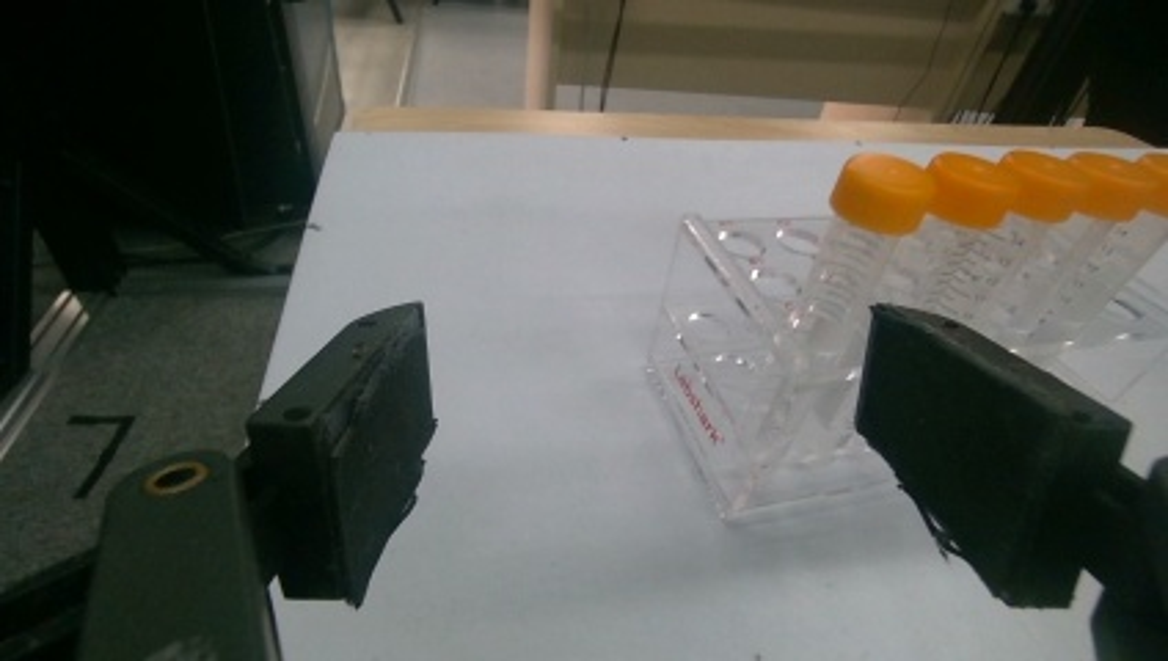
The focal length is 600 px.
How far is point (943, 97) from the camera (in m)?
1.67
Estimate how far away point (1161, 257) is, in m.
0.39
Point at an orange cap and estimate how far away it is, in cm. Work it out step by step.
Location: (882, 194)
Endpoints: (842, 177), (923, 209)
Size in pixels = √((923 - 842)² + (209 - 177)²) = 87 px
Real size ≈ 1.9 cm
Depth = focal length × real size / size in pixels = 600 × 1.9 / 87 = 13.1 cm
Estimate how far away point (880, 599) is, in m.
0.19
